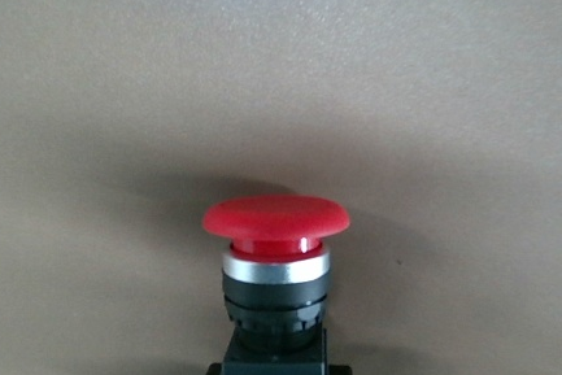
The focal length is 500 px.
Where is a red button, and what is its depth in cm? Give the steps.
Pixel: (268, 226)
Endpoints: (204, 227), (345, 227)
Size in pixels = 345 - 204 = 141 px
Real size ≈ 3.7 cm
Depth = focal length × real size / size in pixels = 500 × 3.7 / 141 = 13.1 cm
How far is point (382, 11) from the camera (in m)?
0.143
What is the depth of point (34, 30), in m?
0.145
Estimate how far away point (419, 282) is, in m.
0.162
